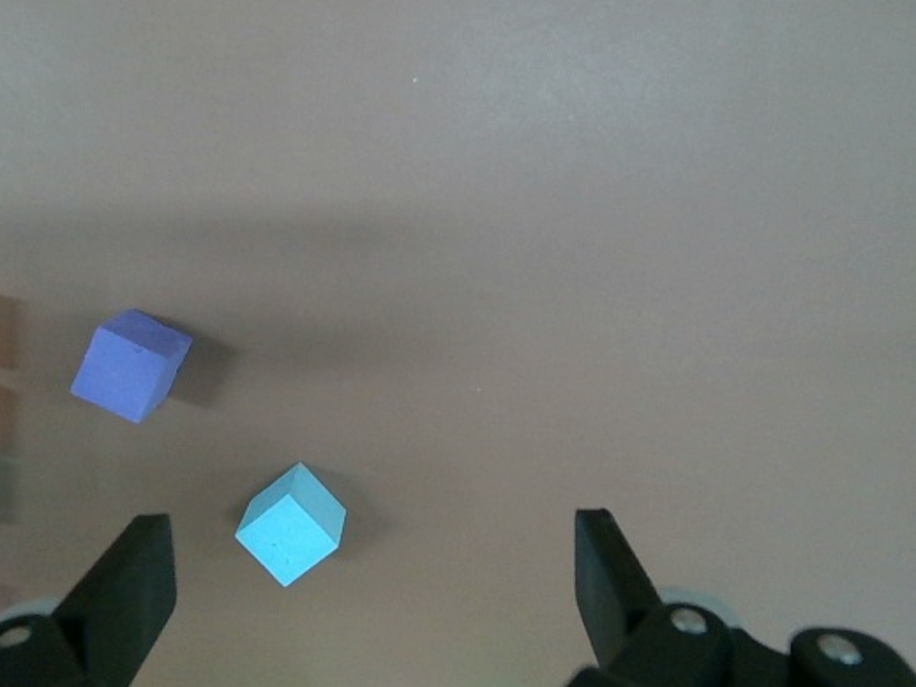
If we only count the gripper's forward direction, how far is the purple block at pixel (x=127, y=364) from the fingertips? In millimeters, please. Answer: 352
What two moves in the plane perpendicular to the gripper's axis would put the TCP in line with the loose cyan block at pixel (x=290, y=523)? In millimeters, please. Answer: left 90, then down 184
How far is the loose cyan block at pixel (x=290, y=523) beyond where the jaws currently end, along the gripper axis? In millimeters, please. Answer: 361
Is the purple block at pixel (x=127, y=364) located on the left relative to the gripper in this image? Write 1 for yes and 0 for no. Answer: 1
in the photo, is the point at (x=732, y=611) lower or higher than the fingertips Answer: lower
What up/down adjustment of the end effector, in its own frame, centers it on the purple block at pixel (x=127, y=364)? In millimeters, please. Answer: down 52
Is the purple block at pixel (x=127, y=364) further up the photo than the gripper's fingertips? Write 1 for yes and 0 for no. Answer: 1
